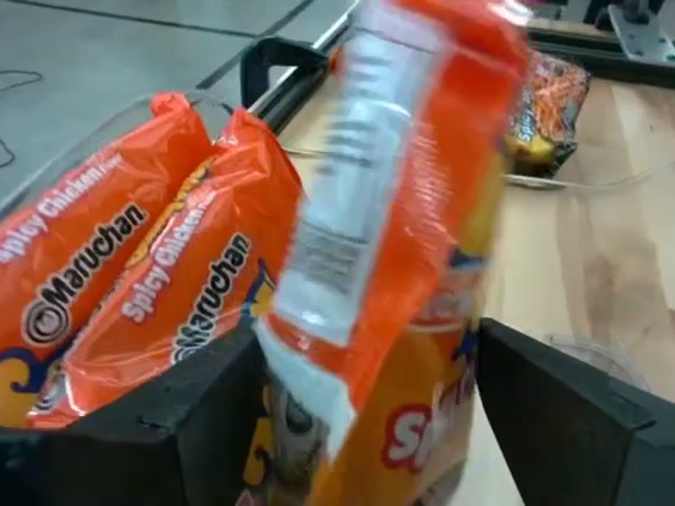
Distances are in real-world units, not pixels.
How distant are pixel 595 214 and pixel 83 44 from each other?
122.99 inches

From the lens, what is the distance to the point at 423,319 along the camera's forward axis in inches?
3.01

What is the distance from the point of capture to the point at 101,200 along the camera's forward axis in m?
0.13

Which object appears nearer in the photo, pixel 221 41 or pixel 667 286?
pixel 667 286

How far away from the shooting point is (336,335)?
0.08m

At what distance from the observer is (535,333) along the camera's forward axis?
0.23m

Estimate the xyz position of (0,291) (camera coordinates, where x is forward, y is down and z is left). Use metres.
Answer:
(0.099, 0.009, 0.075)

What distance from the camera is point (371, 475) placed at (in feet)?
0.27

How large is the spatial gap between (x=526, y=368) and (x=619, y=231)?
0.27 m

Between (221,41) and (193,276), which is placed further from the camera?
(221,41)

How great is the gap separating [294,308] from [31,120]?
2.44 m

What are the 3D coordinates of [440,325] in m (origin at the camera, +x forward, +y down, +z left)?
(0.078, 0.012, -0.018)

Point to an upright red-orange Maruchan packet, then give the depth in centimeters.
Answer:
(395, 241), 7.8 centimeters

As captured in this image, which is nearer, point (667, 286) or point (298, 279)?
point (298, 279)

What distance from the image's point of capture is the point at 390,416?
7.9 centimetres

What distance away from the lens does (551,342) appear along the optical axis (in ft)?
0.76

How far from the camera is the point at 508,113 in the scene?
0.08 metres

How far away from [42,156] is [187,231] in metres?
2.07
